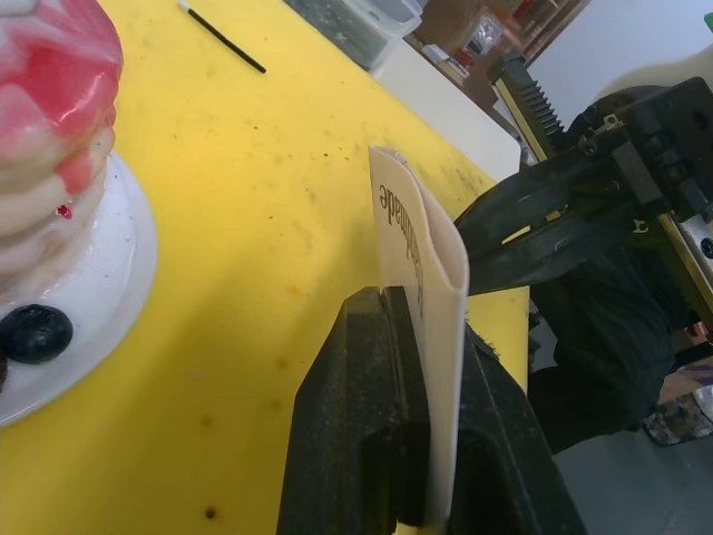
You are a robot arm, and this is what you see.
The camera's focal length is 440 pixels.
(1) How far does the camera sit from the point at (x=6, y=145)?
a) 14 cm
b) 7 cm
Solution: b)
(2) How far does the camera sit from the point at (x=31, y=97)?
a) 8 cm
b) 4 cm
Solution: a)
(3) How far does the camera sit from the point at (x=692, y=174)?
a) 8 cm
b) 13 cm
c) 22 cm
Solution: b)
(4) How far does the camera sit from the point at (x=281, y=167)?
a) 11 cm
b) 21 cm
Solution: b)
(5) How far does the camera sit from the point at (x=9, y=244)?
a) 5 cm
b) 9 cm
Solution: b)
